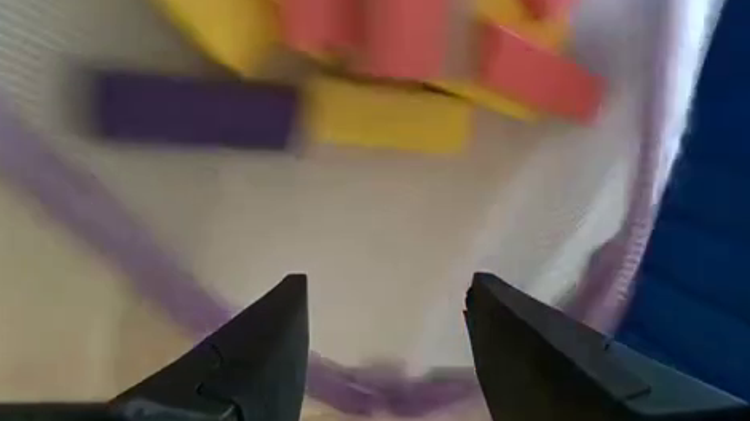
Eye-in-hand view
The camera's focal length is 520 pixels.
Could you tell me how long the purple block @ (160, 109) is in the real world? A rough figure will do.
~69 millimetres
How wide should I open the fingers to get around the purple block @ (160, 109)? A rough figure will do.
~22 millimetres
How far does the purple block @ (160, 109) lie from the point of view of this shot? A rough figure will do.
~175 millimetres
